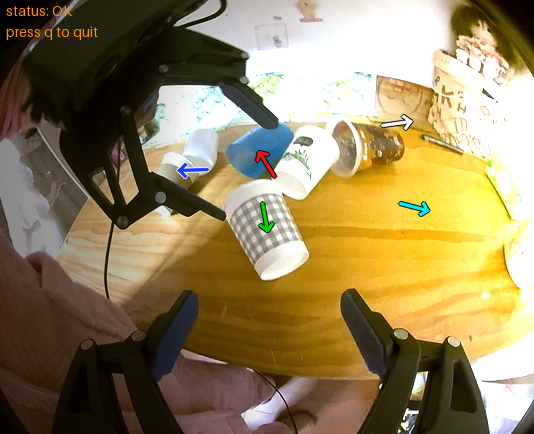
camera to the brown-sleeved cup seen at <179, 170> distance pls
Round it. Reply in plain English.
The camera is separated from the brown-sleeved cup seen at <179, 170> by 28 centimeters.
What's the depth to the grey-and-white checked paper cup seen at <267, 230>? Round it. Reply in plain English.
The grey-and-white checked paper cup seen at <267, 230> lies at roughly 18 centimeters from the camera.
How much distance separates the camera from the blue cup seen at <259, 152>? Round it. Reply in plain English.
The camera depth at the blue cup seen at <259, 152> is 27 centimeters.
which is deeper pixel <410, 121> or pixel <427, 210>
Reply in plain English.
Out of pixel <410, 121> and pixel <427, 210>, the one further from the camera is pixel <410, 121>.
